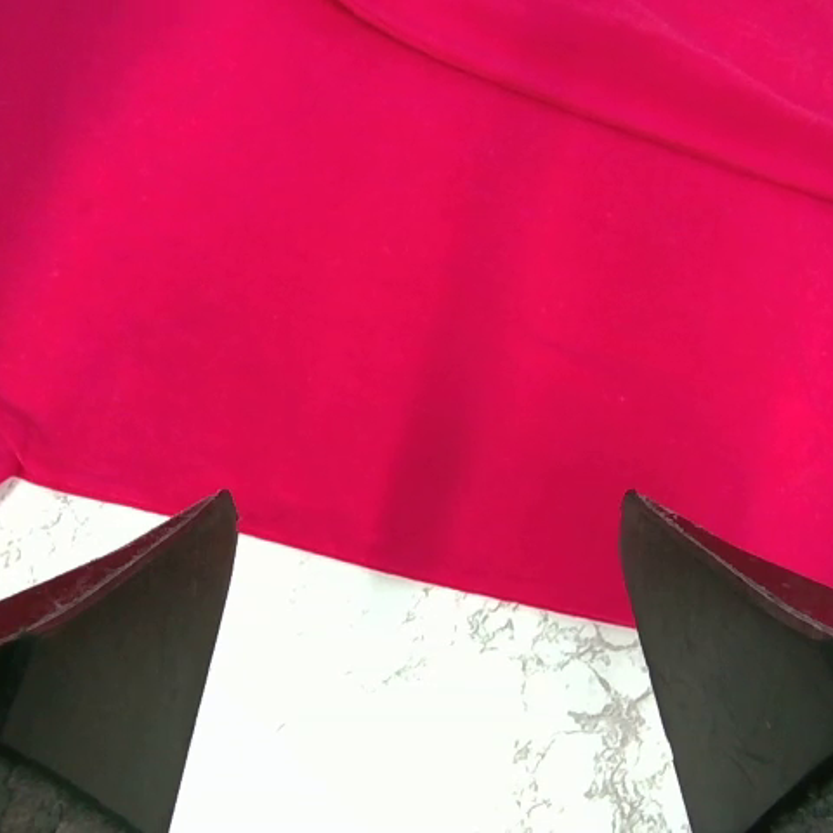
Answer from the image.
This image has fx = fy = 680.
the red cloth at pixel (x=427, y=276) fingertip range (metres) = 0.166
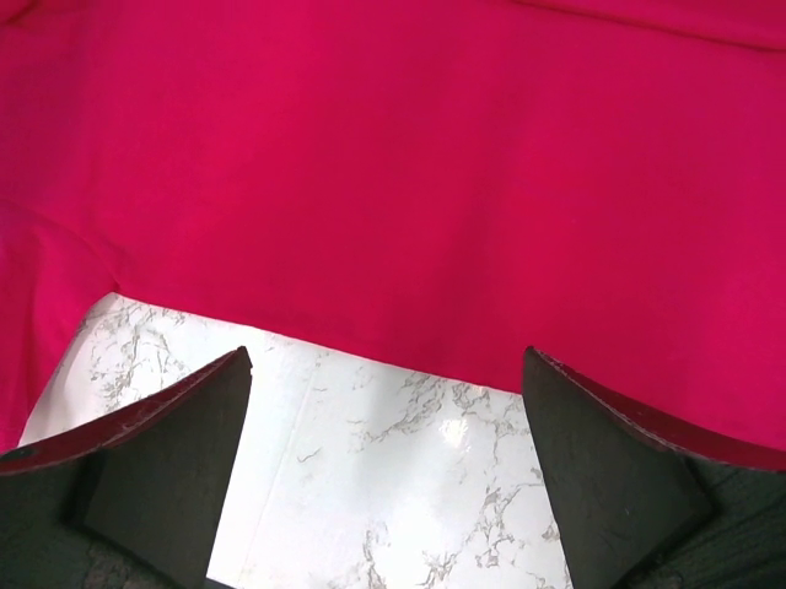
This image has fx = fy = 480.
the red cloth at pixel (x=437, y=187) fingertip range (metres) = 0.143
